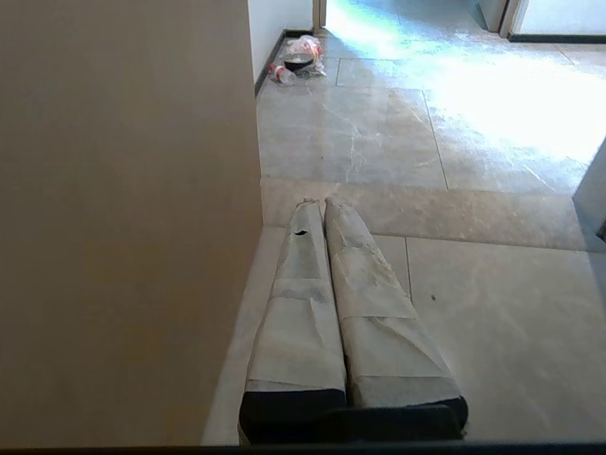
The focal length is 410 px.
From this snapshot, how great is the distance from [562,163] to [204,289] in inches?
53.17

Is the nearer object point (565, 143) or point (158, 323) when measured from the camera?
point (158, 323)

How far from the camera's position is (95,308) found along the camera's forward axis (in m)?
0.361

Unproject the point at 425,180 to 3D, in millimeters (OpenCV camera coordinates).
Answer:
(398, -154, 1368)

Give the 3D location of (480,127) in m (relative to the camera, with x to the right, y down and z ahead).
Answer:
(0.702, -0.397, 1.662)

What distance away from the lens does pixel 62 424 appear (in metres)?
0.323

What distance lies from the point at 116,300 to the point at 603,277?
3.722 feet

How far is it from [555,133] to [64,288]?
1.798 meters

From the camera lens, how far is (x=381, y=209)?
124.7 cm

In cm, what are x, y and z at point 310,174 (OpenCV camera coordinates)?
(2.4, -17.7, 139.3)

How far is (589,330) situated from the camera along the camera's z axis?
0.921 m

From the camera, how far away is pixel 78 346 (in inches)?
13.39

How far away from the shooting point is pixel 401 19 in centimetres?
291.7

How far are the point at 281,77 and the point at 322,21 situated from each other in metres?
0.970

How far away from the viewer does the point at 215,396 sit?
30.86 inches

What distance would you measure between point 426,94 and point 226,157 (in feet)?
4.641

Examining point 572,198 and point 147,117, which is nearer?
point 147,117

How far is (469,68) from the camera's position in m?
2.161

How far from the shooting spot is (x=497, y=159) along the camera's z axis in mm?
1475

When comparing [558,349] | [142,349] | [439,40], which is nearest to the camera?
[142,349]

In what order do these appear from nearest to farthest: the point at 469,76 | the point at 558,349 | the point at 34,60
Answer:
the point at 34,60 < the point at 558,349 < the point at 469,76

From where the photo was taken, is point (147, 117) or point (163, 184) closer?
point (147, 117)

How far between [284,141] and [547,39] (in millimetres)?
1921
